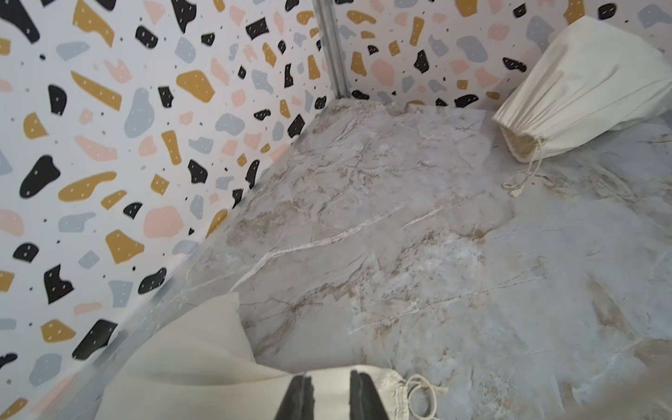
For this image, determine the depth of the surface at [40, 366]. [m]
0.373
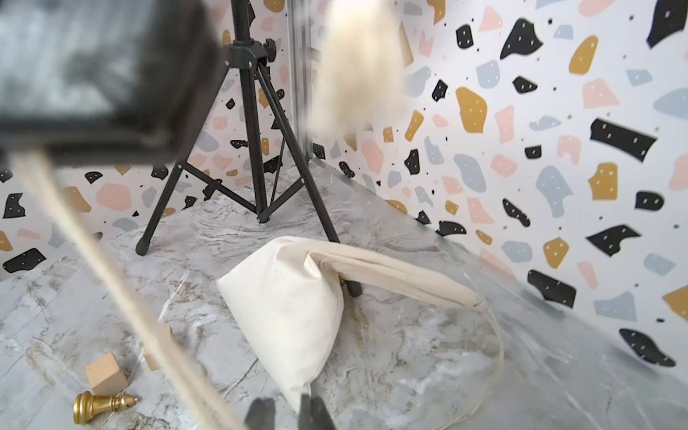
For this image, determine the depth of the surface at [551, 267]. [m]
0.486
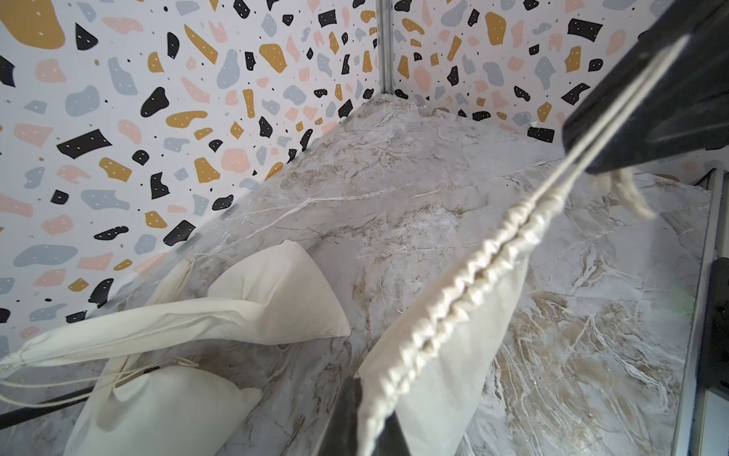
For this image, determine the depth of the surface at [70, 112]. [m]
0.354
